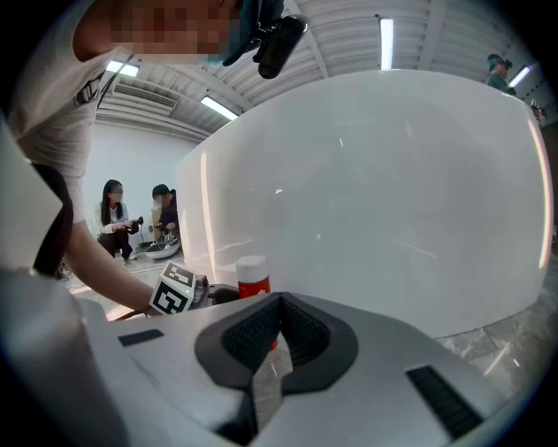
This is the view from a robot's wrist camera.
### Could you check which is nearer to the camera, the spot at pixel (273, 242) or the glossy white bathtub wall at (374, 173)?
glossy white bathtub wall at (374, 173)

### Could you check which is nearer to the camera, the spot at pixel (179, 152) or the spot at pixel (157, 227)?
spot at pixel (157, 227)

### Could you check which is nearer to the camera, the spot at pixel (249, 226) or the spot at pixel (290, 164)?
spot at pixel (290, 164)

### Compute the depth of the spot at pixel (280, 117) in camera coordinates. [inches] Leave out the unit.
12.0

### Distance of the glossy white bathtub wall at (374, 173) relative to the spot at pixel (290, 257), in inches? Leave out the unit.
10.5

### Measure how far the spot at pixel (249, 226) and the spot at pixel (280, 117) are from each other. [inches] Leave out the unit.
12.4

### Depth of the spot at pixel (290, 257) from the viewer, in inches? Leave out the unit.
13.0

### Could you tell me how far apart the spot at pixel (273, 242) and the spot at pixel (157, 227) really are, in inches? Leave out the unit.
70.3

